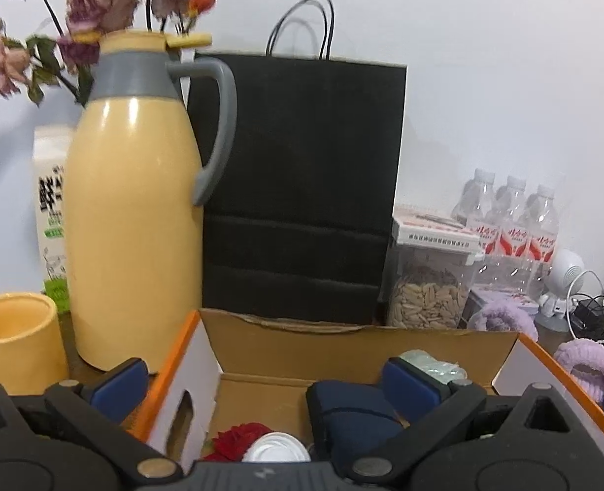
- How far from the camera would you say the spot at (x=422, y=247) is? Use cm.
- 38.2 centimeters.
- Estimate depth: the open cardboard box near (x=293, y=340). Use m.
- 0.312 meters.
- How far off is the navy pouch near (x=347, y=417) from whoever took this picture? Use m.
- 0.225 meters.
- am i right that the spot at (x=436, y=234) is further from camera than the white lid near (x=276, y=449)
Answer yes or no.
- Yes.
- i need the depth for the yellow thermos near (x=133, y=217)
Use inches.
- 10.6 inches.
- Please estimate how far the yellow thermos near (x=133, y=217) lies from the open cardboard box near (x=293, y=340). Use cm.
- 17.0 centimeters.
